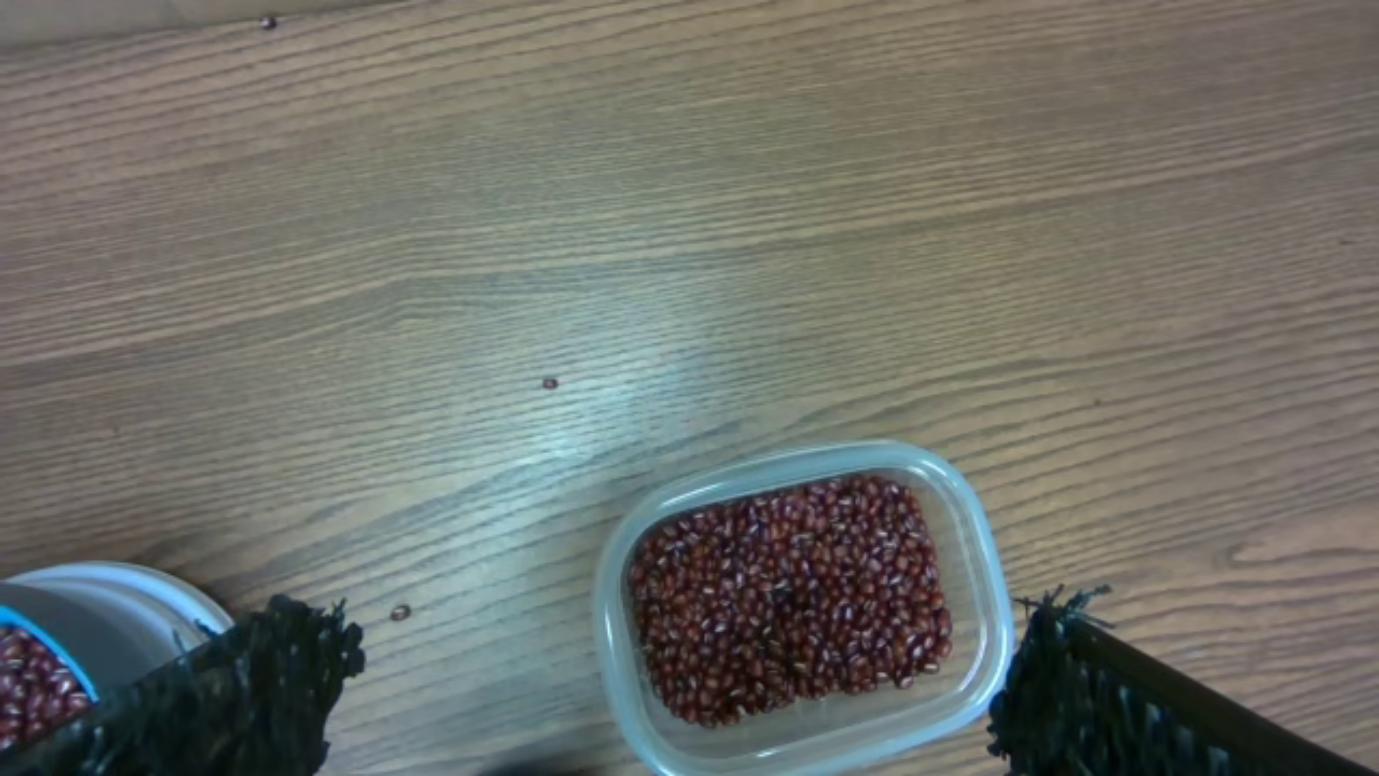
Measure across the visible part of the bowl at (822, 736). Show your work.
True size ≈ 15.8 cm
Opposite edges: (600, 663), (998, 564)
Size in pixels = √((998 - 600)² + (663 - 564)²) = 410 px
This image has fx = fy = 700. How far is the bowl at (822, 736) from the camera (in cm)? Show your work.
Depth = focal length · true size / size in pixels = 700 · 15.8 / 410 = 27.0 cm
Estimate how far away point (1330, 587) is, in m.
0.363
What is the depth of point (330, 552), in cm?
32.1
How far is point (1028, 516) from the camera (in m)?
0.353
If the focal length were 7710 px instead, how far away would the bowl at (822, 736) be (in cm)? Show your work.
Depth = focal length · true size / size in pixels = 7710 · 15.8 / 410 = 297.1 cm
